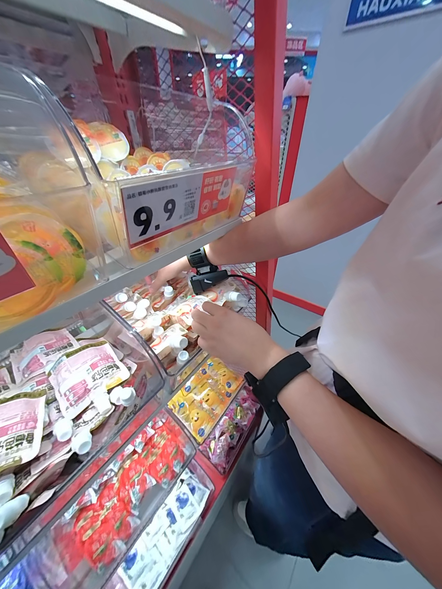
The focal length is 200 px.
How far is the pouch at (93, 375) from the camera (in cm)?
31.1
